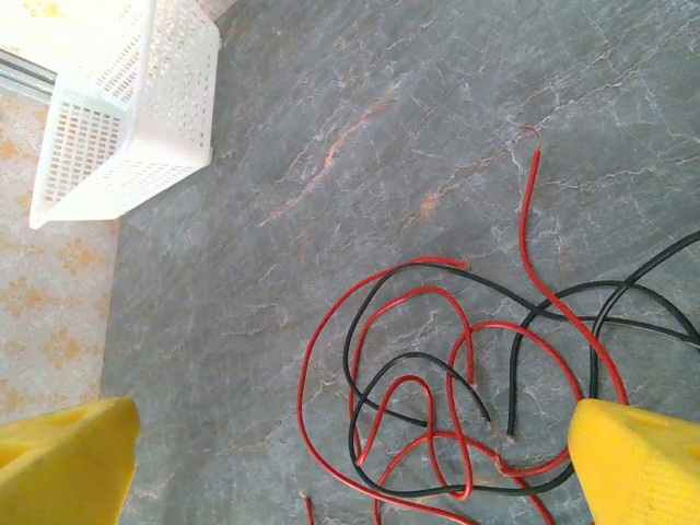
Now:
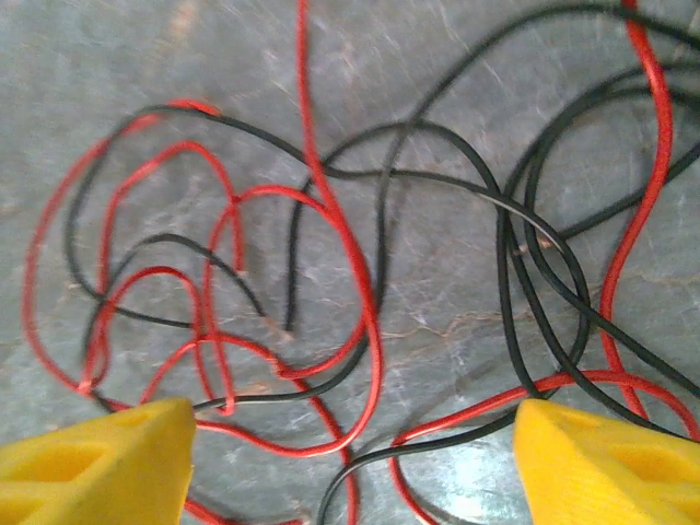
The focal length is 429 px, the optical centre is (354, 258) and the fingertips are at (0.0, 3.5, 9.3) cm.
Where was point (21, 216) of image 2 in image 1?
[292, 329]
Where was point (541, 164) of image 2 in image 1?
out of view
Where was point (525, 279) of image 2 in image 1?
out of view
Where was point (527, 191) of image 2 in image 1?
out of view
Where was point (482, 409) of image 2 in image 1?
out of view
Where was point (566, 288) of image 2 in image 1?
out of view
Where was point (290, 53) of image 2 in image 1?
[512, 229]
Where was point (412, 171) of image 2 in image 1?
[620, 318]
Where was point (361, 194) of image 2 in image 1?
[573, 332]
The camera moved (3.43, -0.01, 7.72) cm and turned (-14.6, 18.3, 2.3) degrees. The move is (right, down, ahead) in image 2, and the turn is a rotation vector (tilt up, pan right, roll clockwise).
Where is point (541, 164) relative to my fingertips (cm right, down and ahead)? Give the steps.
Match in image 1: out of view, so can't triangulate
Estimated depth ≈ 13.1 cm
Right of the camera = (x - centre x) * depth / focal length = (541 - 354) * 13.1 / 429 = 5.7 cm
Down from the camera = (y - centre y) * depth / focal length = (164 - 258) * 13.1 / 429 = -2.9 cm
Offset = (right, down, depth) - fingertips = (5.7, -2.9, 13.1) - (0.0, 3.5, 9.3) = (5.7, -6.4, 3.8) cm
Would closing now pinch that exact spot? no
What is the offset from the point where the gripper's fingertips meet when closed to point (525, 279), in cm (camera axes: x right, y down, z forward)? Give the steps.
Match in image 1: out of view, so can't triangulate
Estimated depth ≈ 13.7 cm
Right of the camera = (x - centre x) * depth / focal length = (525 - 354) * 13.7 / 429 = 5.5 cm
Down from the camera = (y - centre y) * depth / focal length = (279 - 258) * 13.7 / 429 = 0.7 cm
Offset = (right, down, depth) - fingertips = (5.5, 0.7, 13.7) - (0.0, 3.5, 9.3) = (5.5, -2.8, 4.4) cm
Would closing now pinch that exact spot? no
